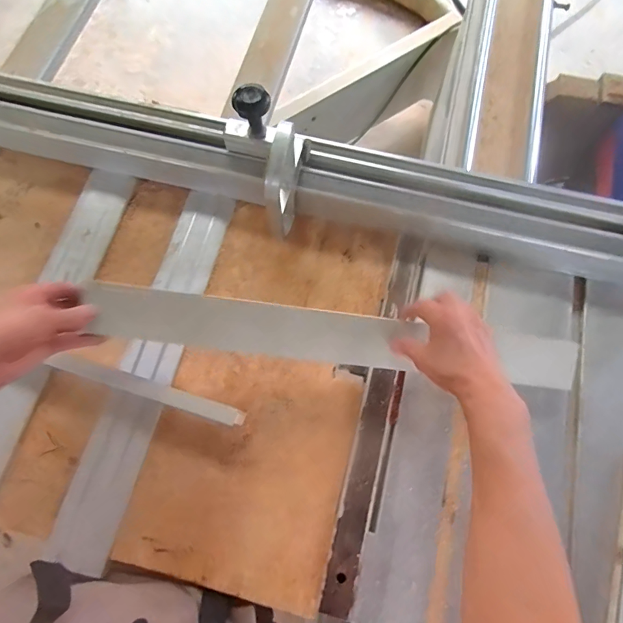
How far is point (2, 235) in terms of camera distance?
665 millimetres

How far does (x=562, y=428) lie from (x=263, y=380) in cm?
41.0

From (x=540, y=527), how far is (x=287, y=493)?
30.7 centimetres

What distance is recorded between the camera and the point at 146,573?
51.5 centimetres

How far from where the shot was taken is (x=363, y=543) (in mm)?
510

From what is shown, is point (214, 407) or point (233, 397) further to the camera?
point (233, 397)

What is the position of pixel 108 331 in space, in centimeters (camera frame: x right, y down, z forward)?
(-23.2, 2.3, 47.1)

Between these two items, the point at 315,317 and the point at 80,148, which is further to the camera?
the point at 80,148

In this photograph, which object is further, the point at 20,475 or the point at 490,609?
the point at 20,475

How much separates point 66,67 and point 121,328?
2.055 meters

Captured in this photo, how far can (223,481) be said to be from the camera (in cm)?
54.1

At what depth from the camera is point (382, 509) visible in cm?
52.1

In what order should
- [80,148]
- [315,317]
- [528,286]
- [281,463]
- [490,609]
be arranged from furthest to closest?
[80,148] > [528,286] > [281,463] > [315,317] > [490,609]

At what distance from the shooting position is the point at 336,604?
0.493 metres

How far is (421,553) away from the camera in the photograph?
504mm

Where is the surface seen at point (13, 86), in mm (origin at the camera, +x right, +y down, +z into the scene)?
(-461, -349, 640)

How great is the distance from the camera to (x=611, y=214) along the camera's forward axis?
22.57 inches

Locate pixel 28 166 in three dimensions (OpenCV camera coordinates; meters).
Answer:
(-0.483, -0.247, 0.705)

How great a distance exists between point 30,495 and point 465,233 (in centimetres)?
69.1

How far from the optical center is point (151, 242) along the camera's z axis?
25.60 inches

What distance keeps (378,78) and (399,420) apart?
1373mm

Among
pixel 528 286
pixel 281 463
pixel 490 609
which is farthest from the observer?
pixel 528 286

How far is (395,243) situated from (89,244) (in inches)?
18.90
